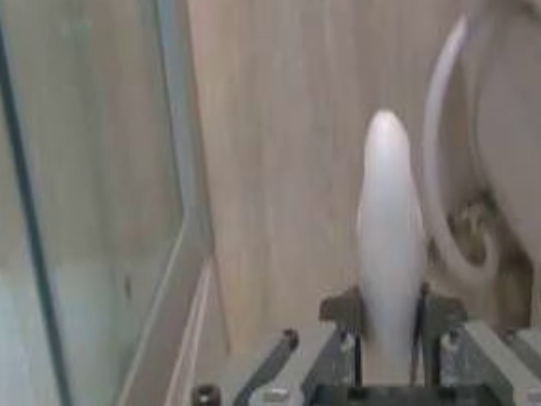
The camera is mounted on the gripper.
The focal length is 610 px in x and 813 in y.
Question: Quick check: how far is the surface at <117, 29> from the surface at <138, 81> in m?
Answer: ~0.06 meters

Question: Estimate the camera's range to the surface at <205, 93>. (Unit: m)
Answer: ~0.79 meters

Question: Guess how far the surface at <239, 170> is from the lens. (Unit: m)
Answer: ~0.80 meters

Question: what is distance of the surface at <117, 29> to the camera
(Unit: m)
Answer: ~0.70 meters

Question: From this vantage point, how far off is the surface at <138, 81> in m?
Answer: ~0.75 meters

